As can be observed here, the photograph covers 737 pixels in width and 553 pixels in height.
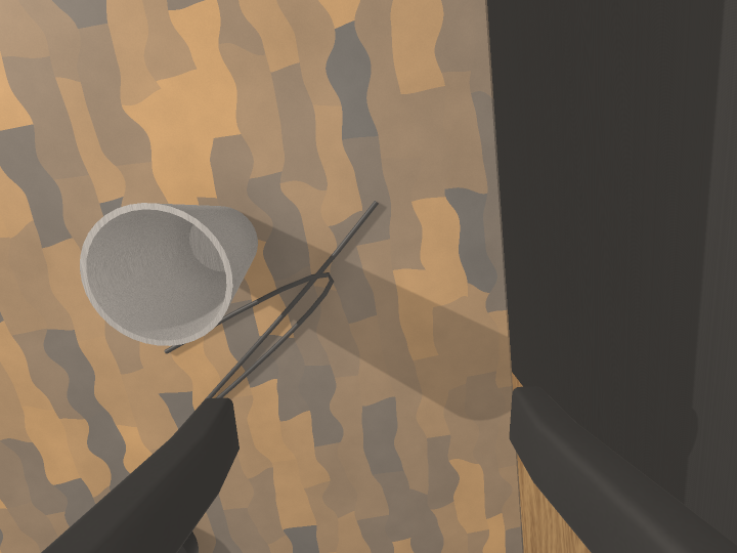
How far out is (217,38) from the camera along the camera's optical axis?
0.819 ft

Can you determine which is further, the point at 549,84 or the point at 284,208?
the point at 549,84

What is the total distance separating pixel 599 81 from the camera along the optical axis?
0.615 m

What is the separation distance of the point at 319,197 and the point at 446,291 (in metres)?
0.120

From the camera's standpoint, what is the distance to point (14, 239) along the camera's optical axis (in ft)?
0.915

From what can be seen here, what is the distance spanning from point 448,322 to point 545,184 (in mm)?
670

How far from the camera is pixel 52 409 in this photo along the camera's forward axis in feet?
1.039

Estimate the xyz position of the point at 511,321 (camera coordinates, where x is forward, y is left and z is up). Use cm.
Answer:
(120.8, -44.4, -13.9)

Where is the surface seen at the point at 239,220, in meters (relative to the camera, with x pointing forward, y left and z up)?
(0.252, 0.084, 0.036)

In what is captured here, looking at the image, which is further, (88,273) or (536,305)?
(536,305)

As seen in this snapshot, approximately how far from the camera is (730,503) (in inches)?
19.62

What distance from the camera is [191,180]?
0.273 m

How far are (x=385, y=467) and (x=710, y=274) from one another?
0.454m

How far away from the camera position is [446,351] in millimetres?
316

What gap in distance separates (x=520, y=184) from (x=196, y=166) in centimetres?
87.8

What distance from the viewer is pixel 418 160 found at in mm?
275

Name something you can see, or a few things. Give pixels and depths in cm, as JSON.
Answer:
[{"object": "cup", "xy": [166, 268], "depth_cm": 24.9}]

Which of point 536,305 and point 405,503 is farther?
point 536,305
